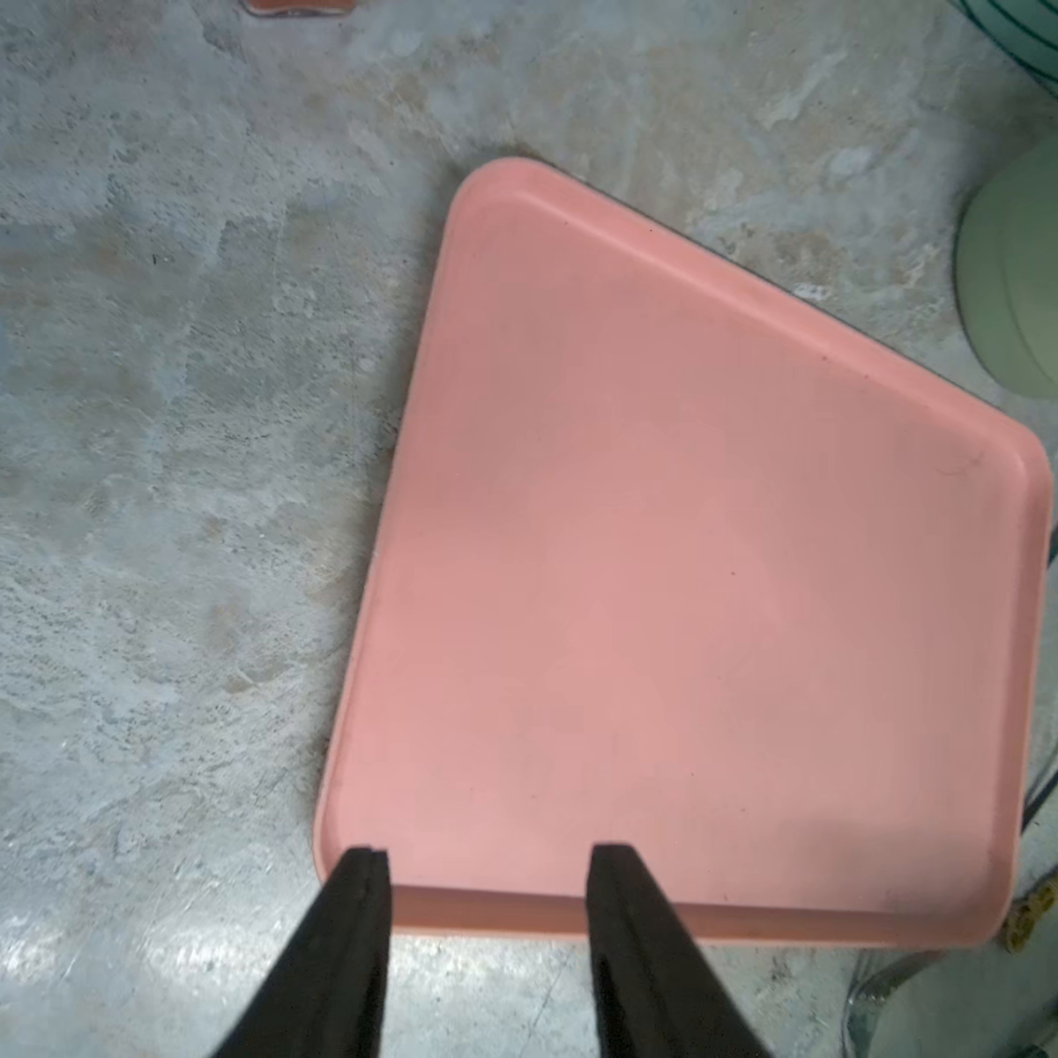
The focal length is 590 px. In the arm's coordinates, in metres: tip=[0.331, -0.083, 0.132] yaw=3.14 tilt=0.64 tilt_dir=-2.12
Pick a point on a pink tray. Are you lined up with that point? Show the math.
Pink tray: at (696, 644)
Going straight down, the gripper lands at: (367, 710)
Error right in the image ≈ 0.142 m
Error up in the image ≈ 0.014 m
Image right, in the arm's axes = (cos(yaw), sin(yaw)) = (cos(3.14), sin(3.14)) = (-1.000, 0.002)
Image up, in the arm's axes = (-sin(yaw), cos(yaw)) = (-0.002, -1.000)
Move = error right × image right + error up × image up = 0.142 × (-1.000, 0.002) + 0.014 × (-0.002, -1.000) = (-0.142, -0.014) m
Target = tip + move = (0.331, -0.083) + (-0.142, -0.014) = (0.189, -0.097) m
Length of the move = √((-0.142)² + (-0.014)²) = 0.143 m
Lined up (within 0.02 m)? 0.143 ≥ 0.02, so no
